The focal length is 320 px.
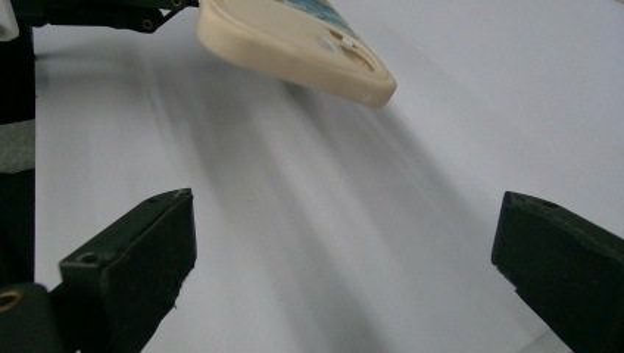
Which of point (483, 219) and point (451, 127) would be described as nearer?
point (483, 219)

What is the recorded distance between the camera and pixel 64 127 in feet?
0.904

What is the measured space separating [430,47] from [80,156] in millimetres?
303

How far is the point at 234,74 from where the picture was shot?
0.944ft

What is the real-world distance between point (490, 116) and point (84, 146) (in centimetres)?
31.4

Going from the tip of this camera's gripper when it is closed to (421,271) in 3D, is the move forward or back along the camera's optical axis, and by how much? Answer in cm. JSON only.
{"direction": "forward", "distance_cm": 5.7}

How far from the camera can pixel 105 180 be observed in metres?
0.234

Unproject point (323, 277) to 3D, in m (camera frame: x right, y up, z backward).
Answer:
(0.006, -0.055, -0.174)

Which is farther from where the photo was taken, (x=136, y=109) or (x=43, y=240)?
(x=136, y=109)

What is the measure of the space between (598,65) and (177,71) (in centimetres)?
35.0

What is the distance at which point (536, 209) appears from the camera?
72mm

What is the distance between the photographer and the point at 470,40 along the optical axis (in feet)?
0.906

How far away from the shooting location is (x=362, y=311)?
0.162 meters

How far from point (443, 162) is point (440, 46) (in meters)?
0.127

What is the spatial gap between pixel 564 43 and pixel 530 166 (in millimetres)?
140

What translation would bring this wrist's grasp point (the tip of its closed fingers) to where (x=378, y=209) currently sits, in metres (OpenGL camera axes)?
(0.032, -0.014, -0.081)

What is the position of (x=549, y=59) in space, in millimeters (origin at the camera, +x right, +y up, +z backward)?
(189, 93, -251)

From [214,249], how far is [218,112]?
120 millimetres

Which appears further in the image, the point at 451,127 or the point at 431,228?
the point at 451,127

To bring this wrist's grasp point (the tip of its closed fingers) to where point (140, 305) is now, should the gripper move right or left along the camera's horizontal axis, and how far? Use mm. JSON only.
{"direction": "left", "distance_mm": 43}

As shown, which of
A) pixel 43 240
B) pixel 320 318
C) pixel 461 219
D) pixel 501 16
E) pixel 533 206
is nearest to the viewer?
pixel 533 206

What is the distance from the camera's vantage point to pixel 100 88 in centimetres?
30.1

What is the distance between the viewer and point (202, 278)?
0.182 meters

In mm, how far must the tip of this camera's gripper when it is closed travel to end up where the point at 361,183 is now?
96

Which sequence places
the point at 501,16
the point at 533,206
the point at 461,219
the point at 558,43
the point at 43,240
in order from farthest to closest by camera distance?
the point at 501,16
the point at 558,43
the point at 43,240
the point at 461,219
the point at 533,206

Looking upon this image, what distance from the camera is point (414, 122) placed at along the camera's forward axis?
0.229m

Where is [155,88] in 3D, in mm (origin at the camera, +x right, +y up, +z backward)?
(-142, 80, -290)
